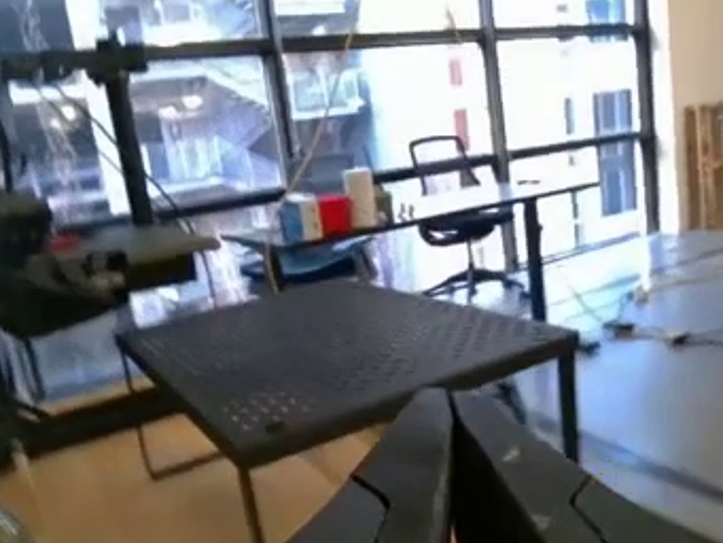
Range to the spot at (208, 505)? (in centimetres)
54.8

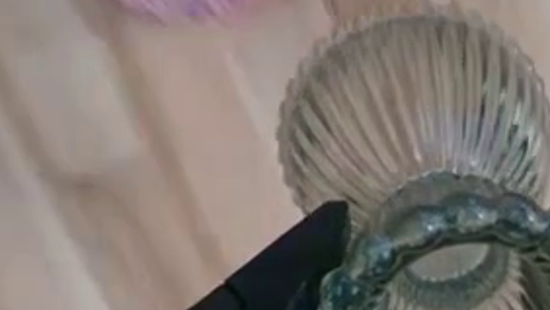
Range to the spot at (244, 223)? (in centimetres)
26.2

